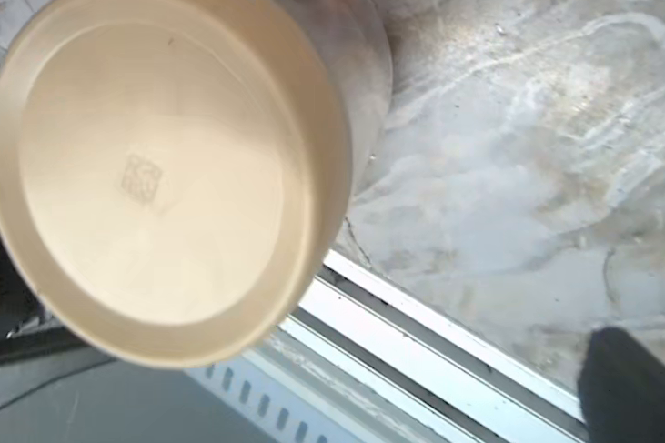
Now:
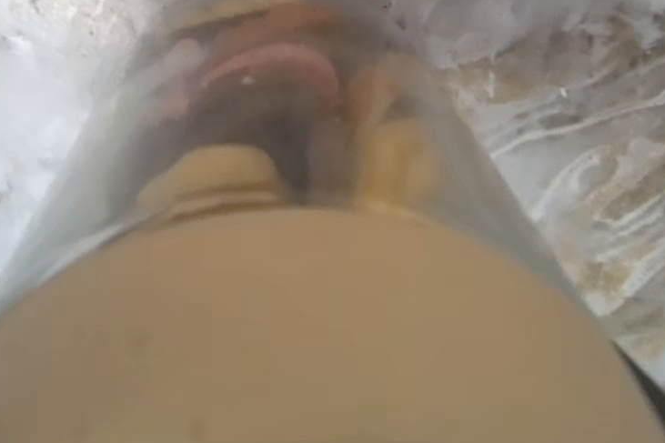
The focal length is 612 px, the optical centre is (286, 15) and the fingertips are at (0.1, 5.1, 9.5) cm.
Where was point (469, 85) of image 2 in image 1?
[425, 28]
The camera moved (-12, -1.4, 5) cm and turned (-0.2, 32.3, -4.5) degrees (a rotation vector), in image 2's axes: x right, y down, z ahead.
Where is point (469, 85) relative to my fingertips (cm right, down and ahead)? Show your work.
Match in image 1: (425, 28)
Lens distortion: small
Corrected for the turn = (425, 28) rotated by (0.2, -32.3, 4.5) degrees = (68, 23)
Shift in x = 68 - 469 = -401 px
Pixels from centre = 68 - 286 = -218 px
Depth = (focal length * move right - pixels from centre * move ahead) / shift = (612 * (-12) - (-218) * 5) / (-401) = (-7344 - (-1090)) / (-401) = -6254 / (-401) = 15.6 cm
Right of the camera = (x - centre x) * depth / focal length = (469 - 286) * 15.6 / 612 = 4.7 cm
Down from the camera = (y - centre y) * depth / focal length = (85 - 15) * 15.6 / 612 = 1.8 cm
Offset = (right, down, depth) - fingertips = (4.7, 1.8, 15.6) - (0.1, 5.1, 9.5) = (4.6, -3.3, 6.1) cm
Between the fingers? no
